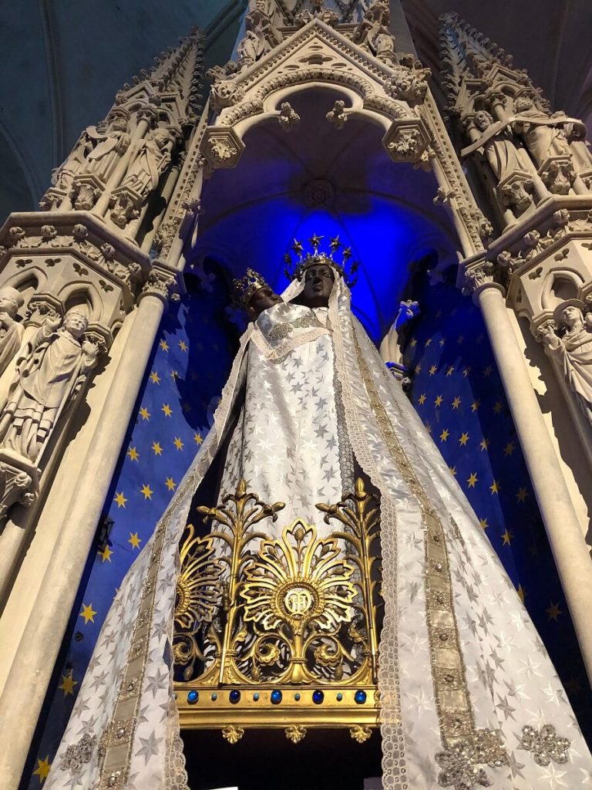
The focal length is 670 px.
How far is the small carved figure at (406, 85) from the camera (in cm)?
508.6
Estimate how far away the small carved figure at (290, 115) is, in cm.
513.3
